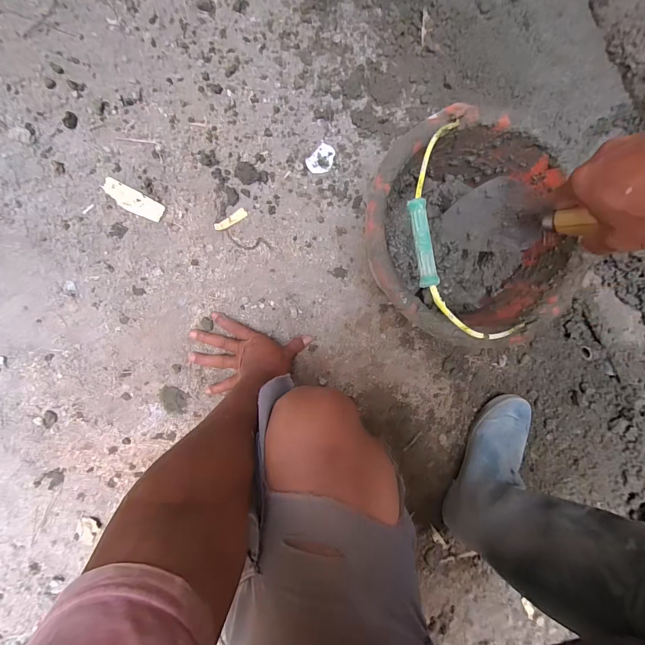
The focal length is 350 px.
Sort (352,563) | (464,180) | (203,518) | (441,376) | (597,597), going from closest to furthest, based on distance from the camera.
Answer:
(203,518)
(352,563)
(597,597)
(464,180)
(441,376)

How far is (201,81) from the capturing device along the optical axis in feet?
1.888

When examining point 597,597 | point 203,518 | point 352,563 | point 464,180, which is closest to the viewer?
point 203,518

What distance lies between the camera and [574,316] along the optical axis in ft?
2.170

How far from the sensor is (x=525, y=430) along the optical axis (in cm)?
62.3

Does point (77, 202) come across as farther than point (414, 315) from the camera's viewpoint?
Yes

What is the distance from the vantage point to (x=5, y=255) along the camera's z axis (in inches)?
21.02

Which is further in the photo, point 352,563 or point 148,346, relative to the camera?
point 148,346

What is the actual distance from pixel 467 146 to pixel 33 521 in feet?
2.921

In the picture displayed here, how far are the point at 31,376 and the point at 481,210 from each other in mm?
697

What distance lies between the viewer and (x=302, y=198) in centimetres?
59.0

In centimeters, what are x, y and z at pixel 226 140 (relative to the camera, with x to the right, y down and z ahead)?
(-16.3, -30.6, 57.6)

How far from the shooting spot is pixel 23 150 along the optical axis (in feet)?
1.759

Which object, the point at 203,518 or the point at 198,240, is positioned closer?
the point at 203,518

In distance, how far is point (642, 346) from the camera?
674mm

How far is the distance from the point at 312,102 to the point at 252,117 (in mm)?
108

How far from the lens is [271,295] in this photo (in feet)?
1.904

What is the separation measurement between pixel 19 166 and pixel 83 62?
7.93 inches

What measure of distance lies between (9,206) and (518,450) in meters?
0.929

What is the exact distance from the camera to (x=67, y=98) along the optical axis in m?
0.548

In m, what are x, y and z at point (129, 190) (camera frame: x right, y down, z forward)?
(-0.313, -0.214, 0.553)

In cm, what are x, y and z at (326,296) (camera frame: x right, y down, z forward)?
(0.6, -4.4, 59.3)

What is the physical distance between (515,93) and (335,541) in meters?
0.766
